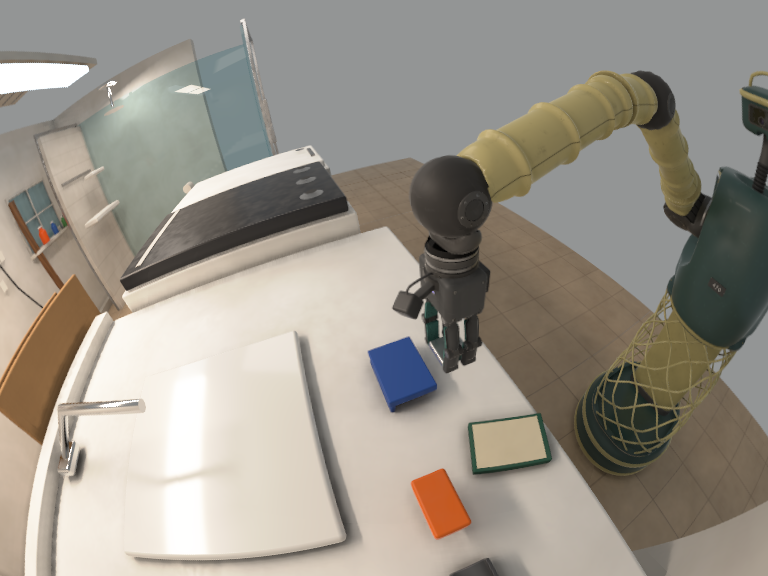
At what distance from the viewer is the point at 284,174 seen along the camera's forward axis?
1.395m

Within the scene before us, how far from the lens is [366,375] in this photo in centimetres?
57.6

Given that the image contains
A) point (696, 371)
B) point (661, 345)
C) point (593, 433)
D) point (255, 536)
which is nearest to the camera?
point (255, 536)

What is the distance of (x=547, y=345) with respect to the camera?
1620 mm

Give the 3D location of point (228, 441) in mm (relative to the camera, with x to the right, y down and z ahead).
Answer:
(-287, 283, 452)

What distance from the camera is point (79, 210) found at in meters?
2.024

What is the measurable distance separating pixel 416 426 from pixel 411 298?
27.5 centimetres

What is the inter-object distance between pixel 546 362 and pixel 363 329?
4.421 ft

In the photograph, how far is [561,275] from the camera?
2.094 m

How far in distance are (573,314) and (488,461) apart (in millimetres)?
1788

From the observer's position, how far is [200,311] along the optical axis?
819 millimetres

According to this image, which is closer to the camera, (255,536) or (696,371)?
(255,536)

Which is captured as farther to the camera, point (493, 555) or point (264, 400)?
point (264, 400)

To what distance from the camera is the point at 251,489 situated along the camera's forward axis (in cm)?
38.0

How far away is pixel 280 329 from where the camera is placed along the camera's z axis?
0.713 metres

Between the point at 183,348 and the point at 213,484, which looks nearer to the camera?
the point at 213,484

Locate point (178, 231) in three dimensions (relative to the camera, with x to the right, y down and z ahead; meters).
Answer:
(-0.871, -0.239, 1.051)

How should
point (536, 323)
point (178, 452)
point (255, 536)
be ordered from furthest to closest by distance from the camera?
point (536, 323) → point (178, 452) → point (255, 536)

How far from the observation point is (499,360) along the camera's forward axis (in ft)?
5.274

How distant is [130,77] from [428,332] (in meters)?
4.195

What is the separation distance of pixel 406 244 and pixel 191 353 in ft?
7.398

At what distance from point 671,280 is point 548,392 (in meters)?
0.891

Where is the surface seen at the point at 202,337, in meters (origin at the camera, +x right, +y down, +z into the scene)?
(-0.506, 0.138, 0.723)
